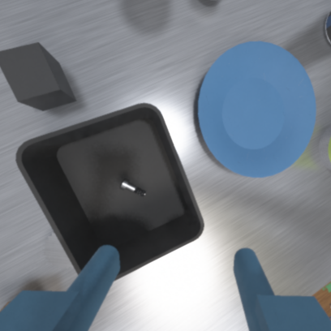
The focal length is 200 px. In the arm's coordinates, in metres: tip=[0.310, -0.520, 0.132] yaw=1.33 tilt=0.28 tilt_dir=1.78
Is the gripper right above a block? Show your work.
Block: at (35, 76)
Where the gripper would land: (160, 208)
Offset right in the image ≈ -0.102 m
Offset up in the image ≈ 0.124 m
Image right, in the arm's axes = (cos(yaw), sin(yaw)) = (cos(1.33), sin(1.33)) = (0.238, 0.971)
Image up, in the arm's axes = (-sin(yaw), cos(yaw)) = (-0.971, 0.238)
Move = offset right · image right + offset up · image up = -0.102 · (0.238, 0.971) + 0.124 · (-0.971, 0.238) = (-0.145, -0.070) m
Target = tip + move = (0.310, -0.520) + (-0.145, -0.070) = (0.165, -0.590) m
Length of the move = √((-0.145)² + (-0.070)²) = 0.161 m
Lined up (within 0.02 m)? 0.161 ≥ 0.02, so no
